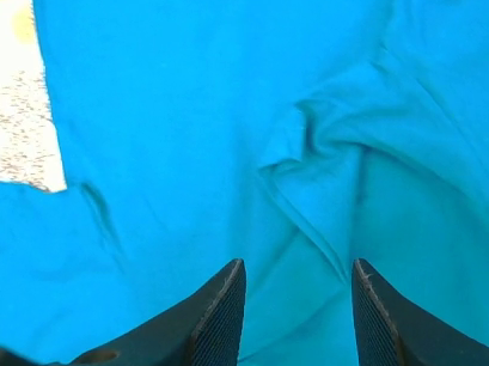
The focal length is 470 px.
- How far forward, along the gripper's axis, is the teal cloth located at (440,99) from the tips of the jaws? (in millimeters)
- 89 millimeters.
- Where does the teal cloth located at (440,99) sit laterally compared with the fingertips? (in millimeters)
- Right: 62 millimeters.
